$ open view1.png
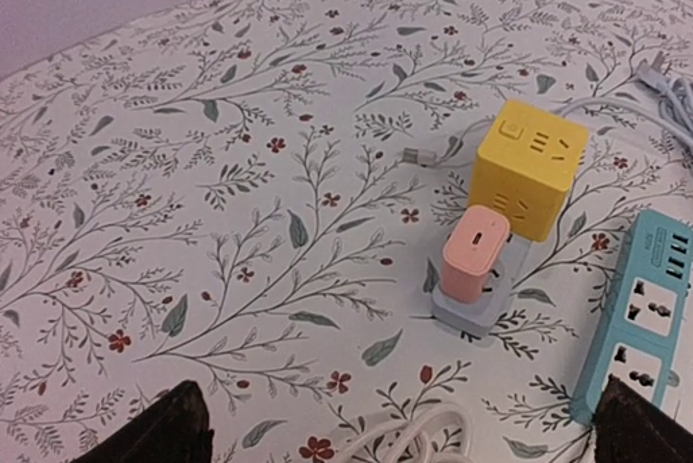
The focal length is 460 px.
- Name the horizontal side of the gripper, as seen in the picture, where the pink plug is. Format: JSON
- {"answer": "right"}
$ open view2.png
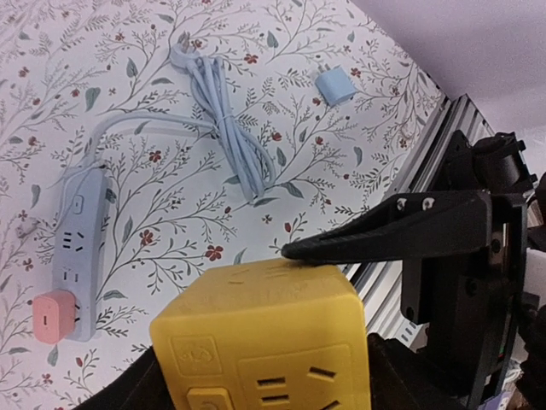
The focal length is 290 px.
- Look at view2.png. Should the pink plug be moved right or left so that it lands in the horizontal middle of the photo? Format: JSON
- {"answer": "right"}
